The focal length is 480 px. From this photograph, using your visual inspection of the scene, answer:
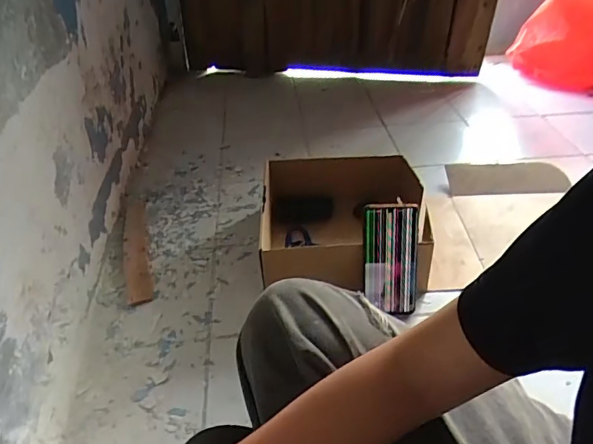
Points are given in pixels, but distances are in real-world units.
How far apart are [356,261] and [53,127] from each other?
0.476 m

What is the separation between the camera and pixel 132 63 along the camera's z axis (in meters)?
1.108

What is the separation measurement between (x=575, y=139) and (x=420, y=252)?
882 mm

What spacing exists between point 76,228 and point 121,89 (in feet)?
1.380

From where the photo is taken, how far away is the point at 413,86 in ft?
4.802

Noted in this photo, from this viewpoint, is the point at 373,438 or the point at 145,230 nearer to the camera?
the point at 373,438

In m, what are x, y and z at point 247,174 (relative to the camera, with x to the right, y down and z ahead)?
(-0.109, -0.103, 1.047)

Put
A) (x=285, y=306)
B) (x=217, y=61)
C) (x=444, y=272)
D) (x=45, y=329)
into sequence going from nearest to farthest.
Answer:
1. (x=285, y=306)
2. (x=45, y=329)
3. (x=444, y=272)
4. (x=217, y=61)

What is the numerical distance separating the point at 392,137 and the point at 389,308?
0.596m

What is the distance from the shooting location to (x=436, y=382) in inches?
13.64

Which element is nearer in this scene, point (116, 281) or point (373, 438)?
point (373, 438)

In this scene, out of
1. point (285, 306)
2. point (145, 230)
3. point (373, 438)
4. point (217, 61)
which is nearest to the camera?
point (373, 438)

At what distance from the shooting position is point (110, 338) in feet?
2.347

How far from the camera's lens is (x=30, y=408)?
0.564 metres

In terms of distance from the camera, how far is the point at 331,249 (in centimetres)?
69.0

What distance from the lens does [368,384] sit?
35.6 centimetres

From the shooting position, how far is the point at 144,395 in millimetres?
632

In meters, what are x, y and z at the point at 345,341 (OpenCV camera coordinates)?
(0.044, 0.107, 0.426)

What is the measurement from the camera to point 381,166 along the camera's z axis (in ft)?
2.933

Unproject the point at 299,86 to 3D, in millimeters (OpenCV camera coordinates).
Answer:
(10, -420, 1475)

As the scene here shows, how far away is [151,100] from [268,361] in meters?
0.994

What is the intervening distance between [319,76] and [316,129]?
0.161 m

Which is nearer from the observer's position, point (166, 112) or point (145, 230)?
point (145, 230)
